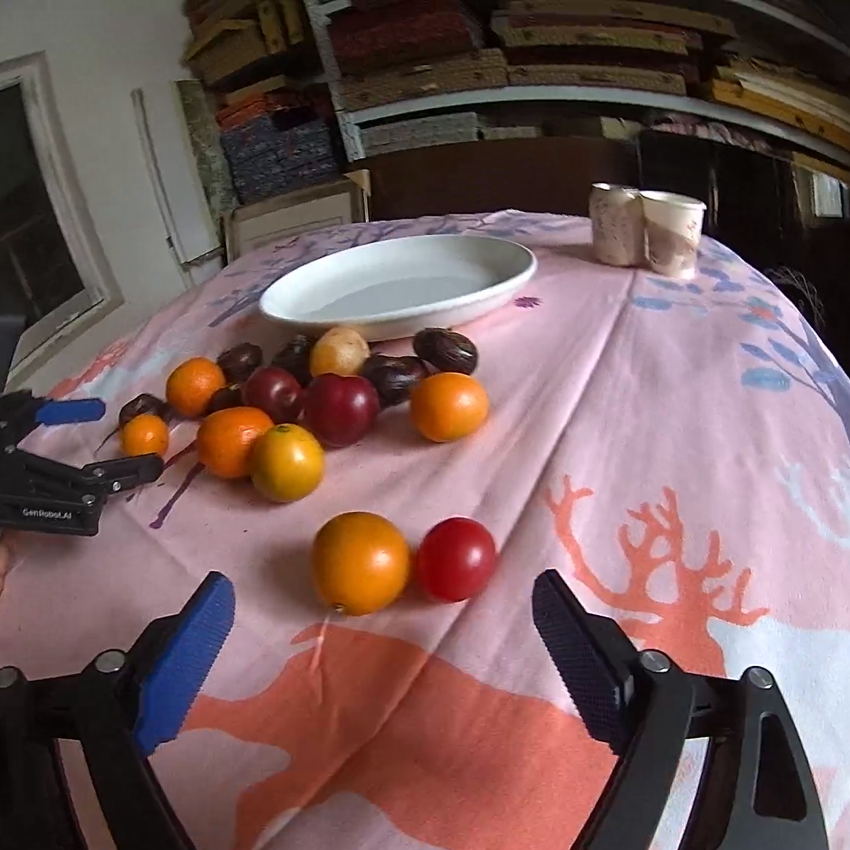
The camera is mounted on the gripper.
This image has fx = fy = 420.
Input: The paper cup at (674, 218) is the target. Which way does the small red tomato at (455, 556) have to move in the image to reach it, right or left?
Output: right
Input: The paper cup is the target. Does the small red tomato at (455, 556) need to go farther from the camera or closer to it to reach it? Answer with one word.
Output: farther
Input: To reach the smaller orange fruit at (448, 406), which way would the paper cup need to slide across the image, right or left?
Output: left
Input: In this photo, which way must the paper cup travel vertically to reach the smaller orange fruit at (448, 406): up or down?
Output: down
